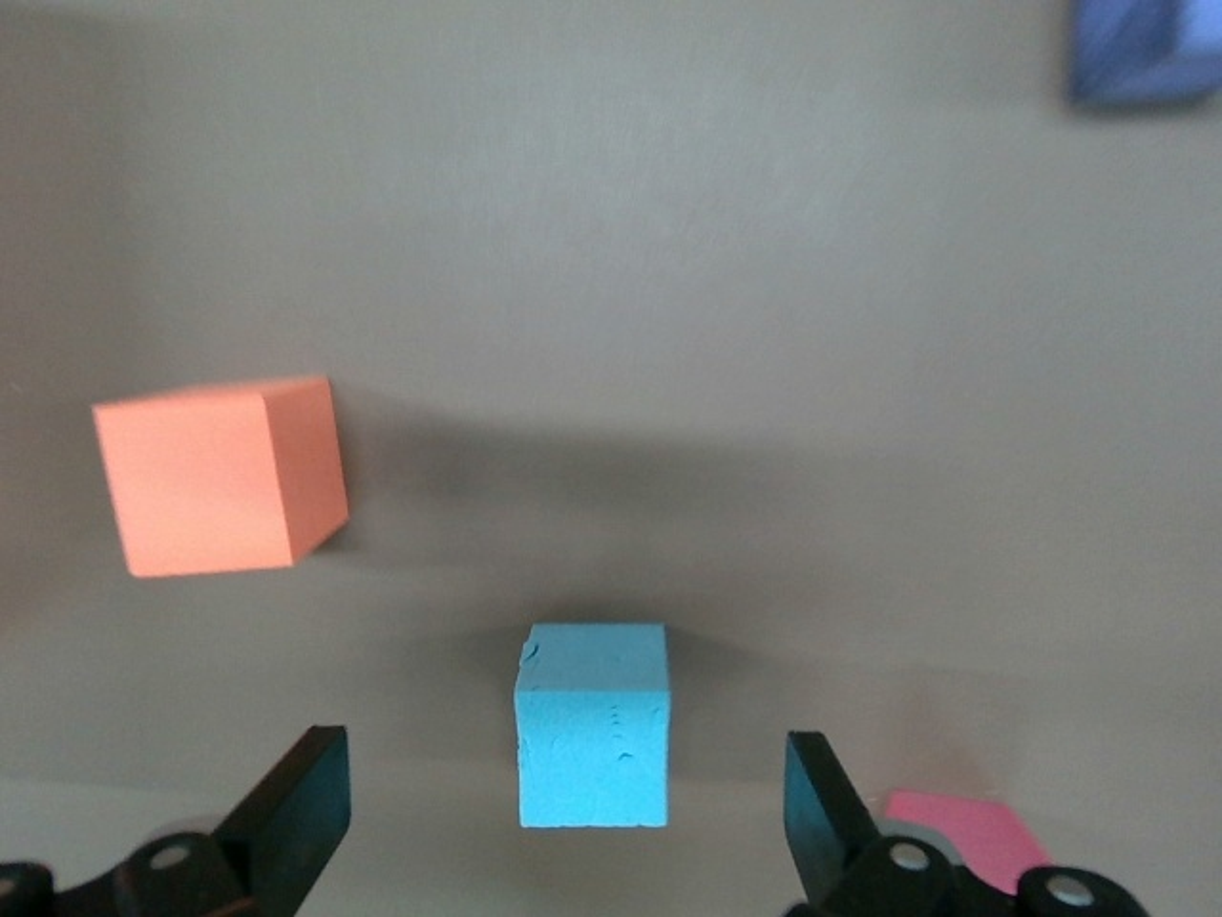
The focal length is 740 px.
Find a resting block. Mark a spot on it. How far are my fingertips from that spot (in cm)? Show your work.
Where the fingertips would meet: at (570, 746), depth ≈ 16.4 cm
Resting block: at (592, 698), depth ≈ 27.6 cm
Ahead = object depth − fingertip depth = 27.6 − 16.4 = 11.2 cm
Right of the fingertips ≈ 0.1 cm
Down from the fingertips ≈ 2.4 cm
Total distance = √(ahead² + right² + down²) = √(11.2² + 0.1² + 2.4²) = 11.5 cm
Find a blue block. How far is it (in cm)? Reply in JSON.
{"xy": [1142, 52], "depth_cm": 24.8}
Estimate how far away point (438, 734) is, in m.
0.35
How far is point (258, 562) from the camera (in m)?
0.27
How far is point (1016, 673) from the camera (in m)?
0.34
